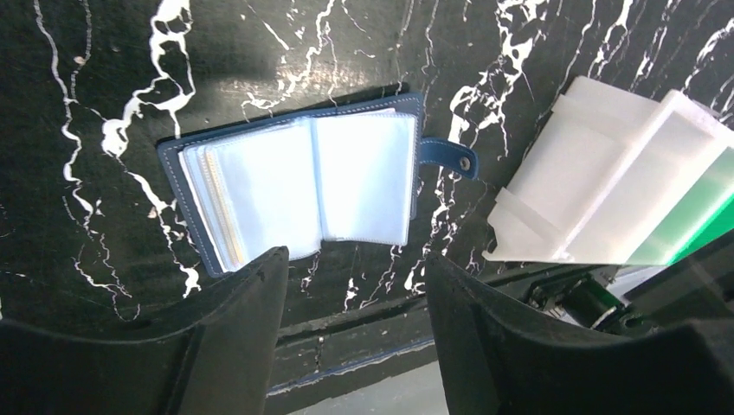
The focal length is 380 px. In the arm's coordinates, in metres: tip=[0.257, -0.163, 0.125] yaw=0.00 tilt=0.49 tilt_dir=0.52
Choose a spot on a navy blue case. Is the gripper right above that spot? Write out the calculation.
Navy blue case: pixel (441, 153)
Spot straight below the gripper: (285, 150)
Offset right in the image ≈ 0.114 m
Offset up in the image ≈ -0.025 m
Image right, in the arm's axes = (cos(yaw), sin(yaw)) = (cos(0.00), sin(0.00)) = (1.000, 0.000)
Image up, in the arm's axes = (-sin(yaw), cos(yaw)) = (0.000, 1.000)
Move = offset right · image right + offset up · image up = 0.114 · (1.000, 0.000) + (-0.025) · (0.000, 1.000) = (0.114, -0.025) m
Target = tip + move = (0.257, -0.163) + (0.114, -0.025) = (0.371, -0.188) m
Distance to move = √(0.114² + (-0.025)²) = 0.117 m
Lined up (within 0.02 m)? 0.117 ≥ 0.02, so no
